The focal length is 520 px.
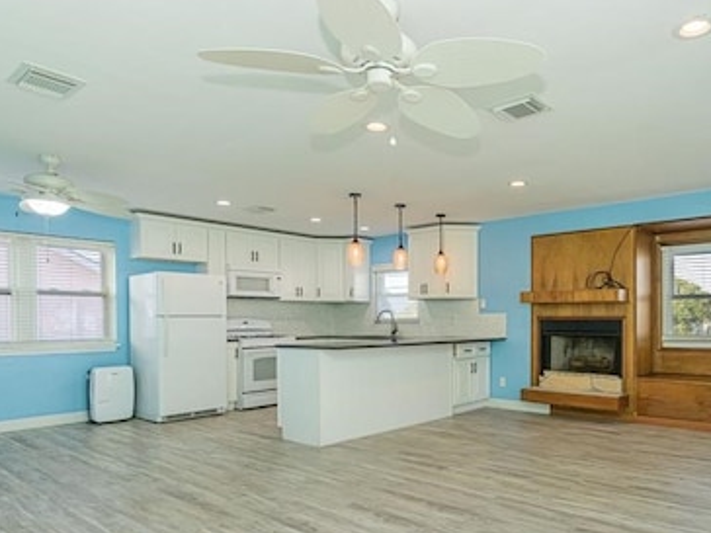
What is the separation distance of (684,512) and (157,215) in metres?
6.39

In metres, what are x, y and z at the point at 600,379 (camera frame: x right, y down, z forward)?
(2.79, 1.28, 5.46)

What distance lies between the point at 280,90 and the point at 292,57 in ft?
3.86

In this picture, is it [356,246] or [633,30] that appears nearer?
[633,30]

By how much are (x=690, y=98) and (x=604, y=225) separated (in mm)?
3029

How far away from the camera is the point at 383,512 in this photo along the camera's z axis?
10.2 feet

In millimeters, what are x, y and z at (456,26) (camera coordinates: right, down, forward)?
(480, -1087, 2470)

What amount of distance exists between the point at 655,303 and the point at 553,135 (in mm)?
3232

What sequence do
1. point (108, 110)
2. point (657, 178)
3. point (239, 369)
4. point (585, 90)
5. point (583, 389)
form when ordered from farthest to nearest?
point (239, 369)
point (583, 389)
point (657, 178)
point (108, 110)
point (585, 90)

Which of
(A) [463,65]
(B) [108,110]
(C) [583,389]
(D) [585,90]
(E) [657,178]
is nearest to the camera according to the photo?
(A) [463,65]

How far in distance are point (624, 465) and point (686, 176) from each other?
2774 mm

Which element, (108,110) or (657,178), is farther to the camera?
(657,178)

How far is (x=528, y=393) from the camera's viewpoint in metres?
6.05

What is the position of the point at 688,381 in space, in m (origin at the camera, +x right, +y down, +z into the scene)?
(3.54, 1.21, 4.93)

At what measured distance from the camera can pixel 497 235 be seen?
6890mm

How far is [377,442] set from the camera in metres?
4.96

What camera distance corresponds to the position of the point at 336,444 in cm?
492

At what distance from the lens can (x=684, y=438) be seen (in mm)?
4452

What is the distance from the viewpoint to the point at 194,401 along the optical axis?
6.63 metres

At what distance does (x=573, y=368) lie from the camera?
6.04 metres

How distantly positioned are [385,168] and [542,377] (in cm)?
330

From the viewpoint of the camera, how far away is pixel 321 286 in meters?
8.40

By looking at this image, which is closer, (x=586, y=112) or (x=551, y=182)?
(x=586, y=112)
